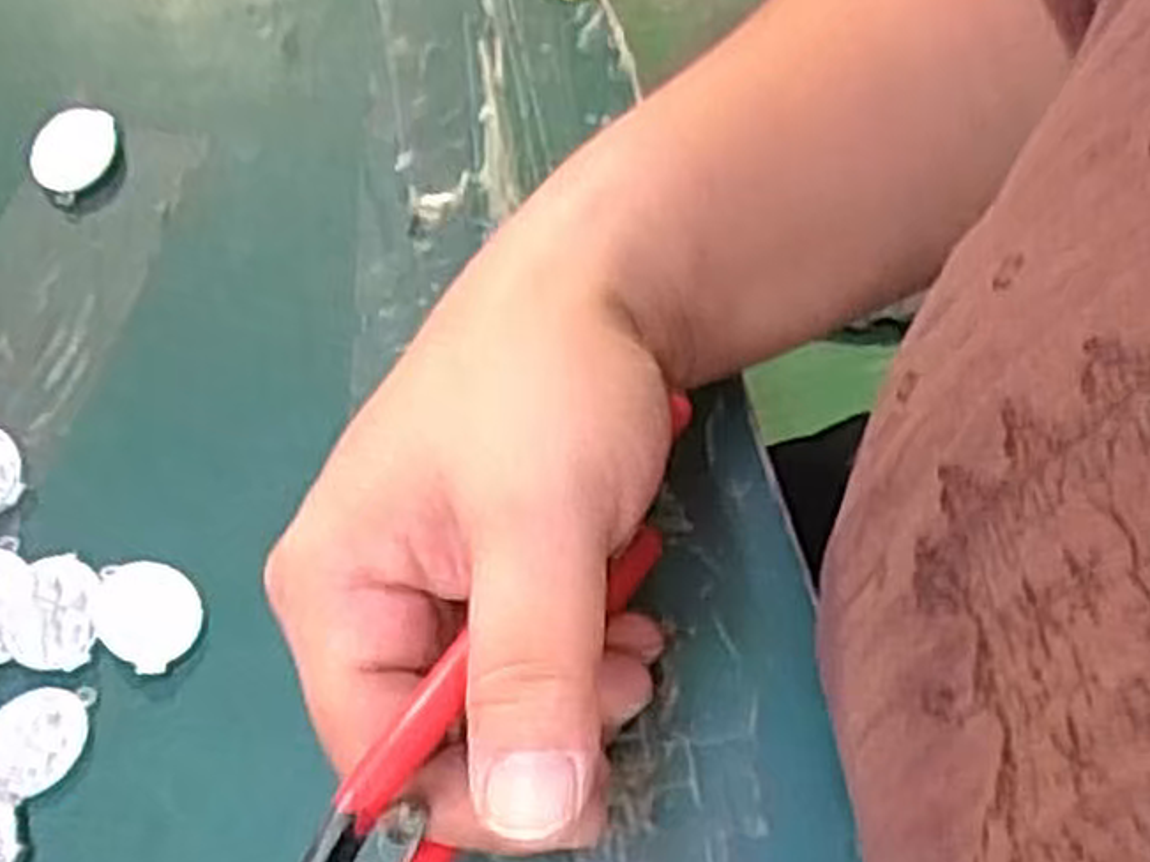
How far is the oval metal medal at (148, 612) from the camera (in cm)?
29.5
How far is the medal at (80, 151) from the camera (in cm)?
34.4
